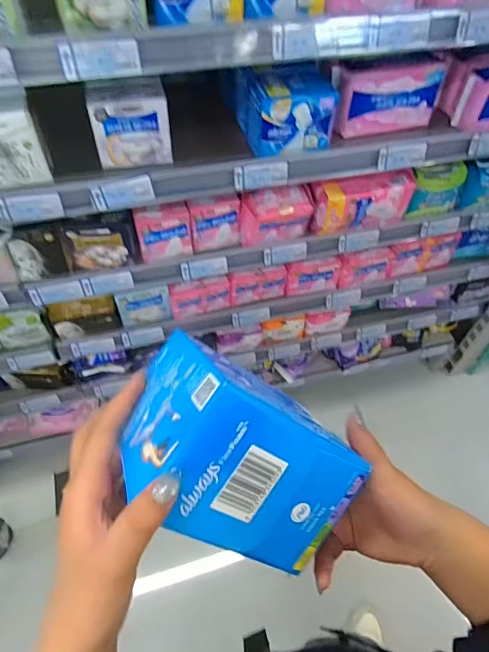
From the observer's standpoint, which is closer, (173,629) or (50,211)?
(50,211)

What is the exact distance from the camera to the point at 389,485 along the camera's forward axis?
289 mm

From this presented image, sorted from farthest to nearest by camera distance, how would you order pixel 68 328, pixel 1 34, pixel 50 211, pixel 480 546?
pixel 68 328 > pixel 50 211 > pixel 1 34 > pixel 480 546

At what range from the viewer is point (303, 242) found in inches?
36.39

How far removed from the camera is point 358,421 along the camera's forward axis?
0.938 ft

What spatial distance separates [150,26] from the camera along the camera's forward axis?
542mm

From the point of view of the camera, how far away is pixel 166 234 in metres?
0.820

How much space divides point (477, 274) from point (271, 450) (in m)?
1.200

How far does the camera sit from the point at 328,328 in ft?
4.040

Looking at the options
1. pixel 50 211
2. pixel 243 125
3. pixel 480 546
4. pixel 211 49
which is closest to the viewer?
pixel 480 546

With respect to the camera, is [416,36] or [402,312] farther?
[402,312]

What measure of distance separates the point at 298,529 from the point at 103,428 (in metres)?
0.132

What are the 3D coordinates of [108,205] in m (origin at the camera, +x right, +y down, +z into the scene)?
(-0.220, -0.194, 0.709)

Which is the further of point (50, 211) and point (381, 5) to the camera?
point (50, 211)

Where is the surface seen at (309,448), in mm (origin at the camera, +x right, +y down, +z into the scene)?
(37, 70, 251)

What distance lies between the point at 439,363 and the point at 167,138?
1.346 meters

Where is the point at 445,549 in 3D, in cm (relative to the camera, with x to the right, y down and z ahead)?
(13.8, 15.4, 30.2)

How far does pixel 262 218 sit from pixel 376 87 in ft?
0.964

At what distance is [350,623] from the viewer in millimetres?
1177

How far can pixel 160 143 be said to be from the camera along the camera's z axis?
71.1 cm

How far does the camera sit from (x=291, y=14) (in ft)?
1.860

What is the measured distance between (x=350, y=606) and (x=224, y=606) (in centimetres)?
35.3

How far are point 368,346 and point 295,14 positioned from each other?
1.074 metres
